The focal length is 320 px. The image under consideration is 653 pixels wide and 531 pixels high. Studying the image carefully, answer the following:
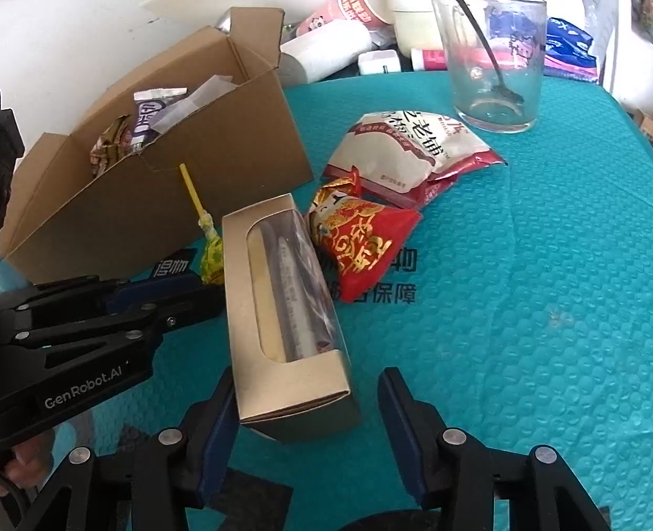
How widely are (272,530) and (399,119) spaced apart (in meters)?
0.226

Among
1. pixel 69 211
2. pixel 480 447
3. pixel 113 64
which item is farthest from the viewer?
pixel 113 64

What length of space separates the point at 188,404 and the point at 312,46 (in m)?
0.386

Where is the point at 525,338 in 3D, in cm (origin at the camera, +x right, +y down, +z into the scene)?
(8.8, 3.0, 11.9)

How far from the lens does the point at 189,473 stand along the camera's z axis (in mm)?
59

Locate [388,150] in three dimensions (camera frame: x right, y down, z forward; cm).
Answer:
(3.4, -6.3, 16.7)

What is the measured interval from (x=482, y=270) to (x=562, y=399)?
7.3 cm

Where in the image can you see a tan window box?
[282,308]

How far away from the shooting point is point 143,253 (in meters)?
0.205

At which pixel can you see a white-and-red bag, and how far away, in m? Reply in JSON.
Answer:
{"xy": [411, 146], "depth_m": 0.168}

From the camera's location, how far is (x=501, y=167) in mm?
184

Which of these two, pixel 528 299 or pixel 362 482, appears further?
pixel 528 299

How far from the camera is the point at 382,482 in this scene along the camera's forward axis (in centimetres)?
10.1

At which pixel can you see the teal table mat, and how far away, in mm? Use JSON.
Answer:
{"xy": [554, 298], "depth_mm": 125}

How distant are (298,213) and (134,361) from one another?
90 millimetres

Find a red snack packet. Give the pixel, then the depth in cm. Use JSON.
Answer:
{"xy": [363, 240], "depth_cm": 13.7}

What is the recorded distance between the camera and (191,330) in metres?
0.170

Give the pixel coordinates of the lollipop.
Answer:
[214,260]

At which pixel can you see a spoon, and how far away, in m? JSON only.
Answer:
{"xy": [495, 60], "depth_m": 0.163}

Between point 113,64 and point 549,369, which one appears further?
point 113,64

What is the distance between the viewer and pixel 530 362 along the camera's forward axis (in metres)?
0.112

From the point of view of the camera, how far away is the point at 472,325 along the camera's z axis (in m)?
0.131

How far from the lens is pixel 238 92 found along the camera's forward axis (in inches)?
6.09
